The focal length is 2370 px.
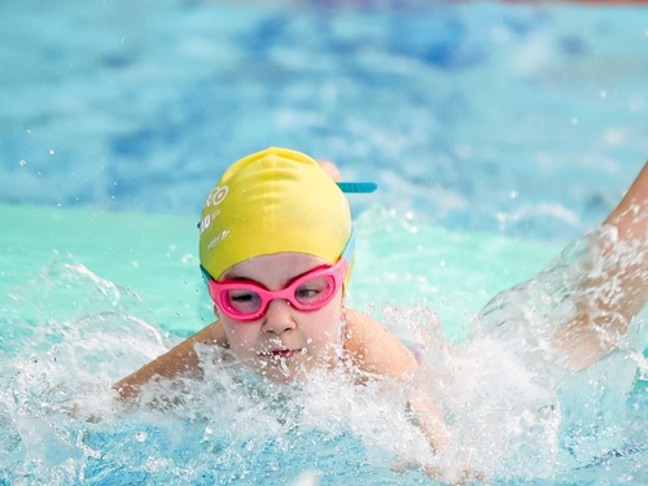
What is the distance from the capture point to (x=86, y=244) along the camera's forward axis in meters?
10.2

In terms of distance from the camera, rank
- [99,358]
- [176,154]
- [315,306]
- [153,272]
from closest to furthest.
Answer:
[315,306], [99,358], [153,272], [176,154]

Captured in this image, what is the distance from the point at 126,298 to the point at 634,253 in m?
2.08

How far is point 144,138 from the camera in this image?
1384 centimetres

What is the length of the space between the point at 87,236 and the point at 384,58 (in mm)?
4644

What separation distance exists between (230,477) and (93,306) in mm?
2864

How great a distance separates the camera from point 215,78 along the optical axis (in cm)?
1458

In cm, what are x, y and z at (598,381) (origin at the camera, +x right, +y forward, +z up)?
(72, 624, -37)

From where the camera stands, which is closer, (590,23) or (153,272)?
(153,272)

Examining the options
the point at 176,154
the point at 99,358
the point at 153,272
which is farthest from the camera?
the point at 176,154

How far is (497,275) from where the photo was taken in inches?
381

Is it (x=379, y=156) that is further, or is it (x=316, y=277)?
(x=379, y=156)

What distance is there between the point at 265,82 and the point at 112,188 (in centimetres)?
178

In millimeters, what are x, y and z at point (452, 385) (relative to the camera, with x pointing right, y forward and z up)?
(311, 5713, -344)

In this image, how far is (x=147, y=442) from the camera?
5.45 metres

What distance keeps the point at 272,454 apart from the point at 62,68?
951 cm

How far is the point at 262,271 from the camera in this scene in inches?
216

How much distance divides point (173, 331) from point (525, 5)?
810cm

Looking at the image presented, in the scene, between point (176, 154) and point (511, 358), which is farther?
point (176, 154)

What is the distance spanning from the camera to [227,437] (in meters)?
5.43

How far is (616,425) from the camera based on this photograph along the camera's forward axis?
20.3ft

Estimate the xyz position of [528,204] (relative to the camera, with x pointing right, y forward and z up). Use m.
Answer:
(1.15, 13.35, 0.22)

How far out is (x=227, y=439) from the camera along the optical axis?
5412mm
